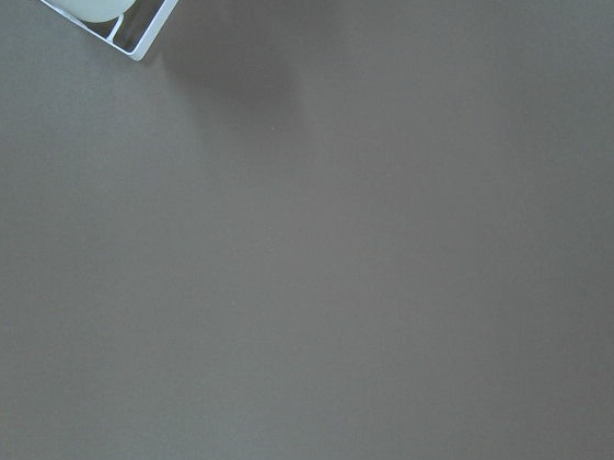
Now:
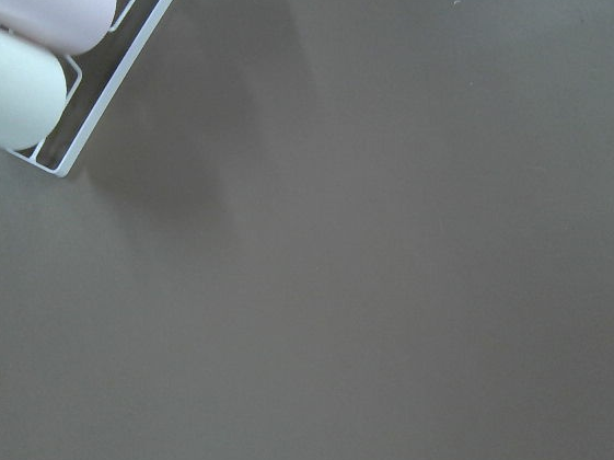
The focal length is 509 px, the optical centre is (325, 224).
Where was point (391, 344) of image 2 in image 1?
[435, 290]
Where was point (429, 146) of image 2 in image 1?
[486, 90]
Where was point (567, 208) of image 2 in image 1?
out of view
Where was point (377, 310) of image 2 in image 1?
[422, 256]
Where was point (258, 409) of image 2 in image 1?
[300, 345]
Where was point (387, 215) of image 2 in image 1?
[438, 160]
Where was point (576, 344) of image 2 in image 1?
out of view
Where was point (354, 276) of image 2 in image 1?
[400, 221]
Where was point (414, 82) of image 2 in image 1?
[474, 23]
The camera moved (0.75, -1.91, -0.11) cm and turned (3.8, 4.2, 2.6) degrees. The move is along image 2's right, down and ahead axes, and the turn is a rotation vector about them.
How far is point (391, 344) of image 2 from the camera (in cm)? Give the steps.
Same point in image 1: (435, 290)
Lens distortion: small
Corrected for the turn = (435, 290) rotated by (-3.8, -4.2, -2.6) degrees = (401, 319)
Disparity in y = 319 - 344 = -25 px
Pixels from centre = 319 - 224 = 95 px
Depth = (focal length × move down - pixels from centre × move ahead) / disparity = (509 × (-1.91) - 95 × (-0.11)) / (-25) = (-972.19 - (-10.45)) / (-25) = -961.74 / (-25) = 38.5 cm
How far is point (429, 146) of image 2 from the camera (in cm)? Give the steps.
Same point in image 1: (486, 90)
Lens distortion: small
Corrected for the turn = (486, 90) rotated by (-3.8, -4.2, -2.6) degrees = (438, 122)
Disparity in y = 122 - 146 = -24 px
Pixels from centre = 122 - 224 = -102 px
Depth = (focal length × move down - pixels from centre × move ahead) / disparity = (509 × (-1.91) - (-102) × (-0.11)) / (-24) = (-972.19 - 11.22) / (-24) = -983.41 / (-24) = 41.0 cm
